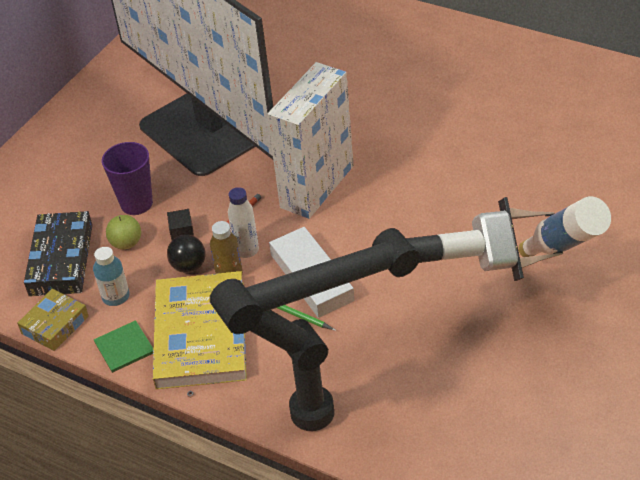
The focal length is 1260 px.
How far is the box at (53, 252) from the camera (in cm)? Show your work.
Real span ~ 10.2 cm
Endpoints: (30, 249), (87, 257)
Apparent span = sqrt((87 - 30)**2 + (257 - 249)**2) = 58 px
Distance = focal length * real span / apparent span = 1260 * 10.2 / 58 = 221.6 cm
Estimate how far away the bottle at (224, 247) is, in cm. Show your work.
Real span ~ 4.5 cm
Endpoints: (211, 250), (237, 246)
Apparent span = sqrt((237 - 211)**2 + (250 - 246)**2) = 26 px
Distance = focal length * real span / apparent span = 1260 * 4.5 / 26 = 218.1 cm
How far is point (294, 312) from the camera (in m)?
2.098
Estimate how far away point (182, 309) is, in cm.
209.7
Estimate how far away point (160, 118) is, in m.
2.474
